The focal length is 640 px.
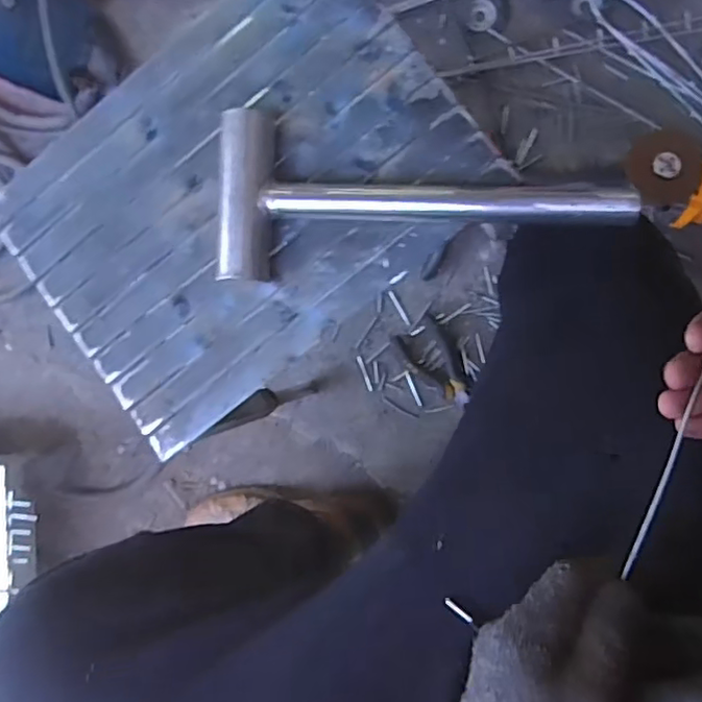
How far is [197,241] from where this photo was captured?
50.9cm

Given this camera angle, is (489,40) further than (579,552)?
Yes

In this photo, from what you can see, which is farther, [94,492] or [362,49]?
[94,492]

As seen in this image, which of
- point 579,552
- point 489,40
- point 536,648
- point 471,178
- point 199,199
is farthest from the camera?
point 489,40

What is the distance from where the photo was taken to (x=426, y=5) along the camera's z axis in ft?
2.736

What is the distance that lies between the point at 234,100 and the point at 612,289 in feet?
1.060

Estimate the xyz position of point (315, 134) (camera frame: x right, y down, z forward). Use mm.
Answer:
(-25, -162, 486)

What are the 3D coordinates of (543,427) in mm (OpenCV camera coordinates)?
(137, 54, 438)

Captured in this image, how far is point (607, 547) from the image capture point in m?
0.393

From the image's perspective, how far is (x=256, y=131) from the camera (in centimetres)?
46.5

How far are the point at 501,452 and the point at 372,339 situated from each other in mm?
454

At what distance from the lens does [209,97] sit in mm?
506

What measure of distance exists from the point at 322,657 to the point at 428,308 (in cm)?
51.9

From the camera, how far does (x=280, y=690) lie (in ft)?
1.352

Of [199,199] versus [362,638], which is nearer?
[362,638]

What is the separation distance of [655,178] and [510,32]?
0.282 metres

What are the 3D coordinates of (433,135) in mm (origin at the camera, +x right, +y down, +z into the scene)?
(62, -158, 465)

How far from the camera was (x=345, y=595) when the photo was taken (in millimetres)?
429

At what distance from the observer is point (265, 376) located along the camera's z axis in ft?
1.640

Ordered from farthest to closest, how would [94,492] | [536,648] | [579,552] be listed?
[94,492] → [579,552] → [536,648]

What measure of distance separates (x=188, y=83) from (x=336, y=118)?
0.120 meters

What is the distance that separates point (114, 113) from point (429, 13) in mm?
502

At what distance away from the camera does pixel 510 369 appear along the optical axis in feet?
1.503
